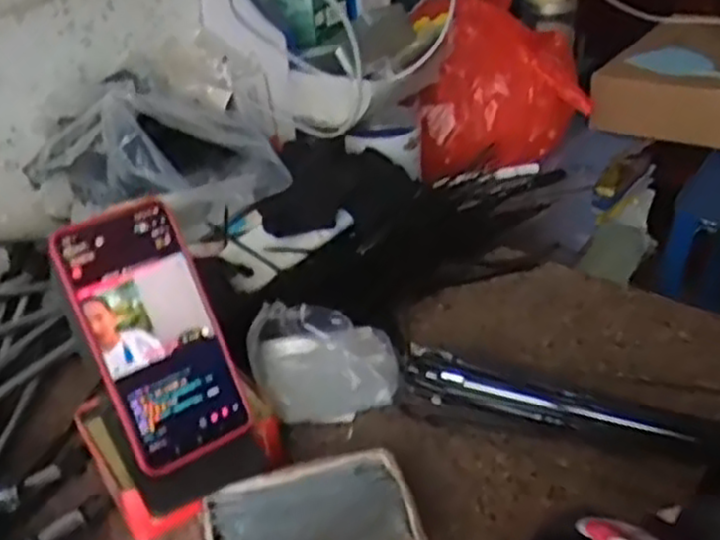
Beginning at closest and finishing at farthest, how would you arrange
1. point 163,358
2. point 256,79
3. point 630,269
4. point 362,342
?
point 163,358 → point 362,342 → point 256,79 → point 630,269

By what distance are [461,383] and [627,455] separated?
12.8 cm

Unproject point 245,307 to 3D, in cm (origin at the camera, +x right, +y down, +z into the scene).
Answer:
(-10.0, 3.2, 66.3)

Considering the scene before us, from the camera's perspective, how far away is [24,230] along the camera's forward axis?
79.7 cm

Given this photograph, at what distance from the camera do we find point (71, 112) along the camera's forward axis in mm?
753

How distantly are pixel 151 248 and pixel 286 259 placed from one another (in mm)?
223

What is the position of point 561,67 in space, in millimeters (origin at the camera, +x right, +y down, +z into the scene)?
(255, -257, 965)

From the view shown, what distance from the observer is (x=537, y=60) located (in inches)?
36.34

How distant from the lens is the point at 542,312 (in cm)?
67.8

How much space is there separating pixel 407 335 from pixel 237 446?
21.8cm

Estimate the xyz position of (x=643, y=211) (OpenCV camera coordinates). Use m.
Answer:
(0.453, -0.094, 1.215)

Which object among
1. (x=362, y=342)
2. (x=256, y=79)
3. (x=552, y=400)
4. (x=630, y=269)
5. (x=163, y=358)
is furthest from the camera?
(x=630, y=269)

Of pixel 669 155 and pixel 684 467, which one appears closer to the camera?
pixel 684 467

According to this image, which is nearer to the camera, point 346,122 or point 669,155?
point 346,122

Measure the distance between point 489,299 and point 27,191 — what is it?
1.585 ft

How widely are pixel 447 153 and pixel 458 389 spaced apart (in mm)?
427

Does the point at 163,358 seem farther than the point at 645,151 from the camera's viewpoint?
No

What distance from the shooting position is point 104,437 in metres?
0.527

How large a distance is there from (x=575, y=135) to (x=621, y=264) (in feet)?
0.631

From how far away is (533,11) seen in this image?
3.956ft

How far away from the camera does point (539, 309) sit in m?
0.680

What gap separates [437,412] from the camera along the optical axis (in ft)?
1.925

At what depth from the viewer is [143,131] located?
2.234 feet
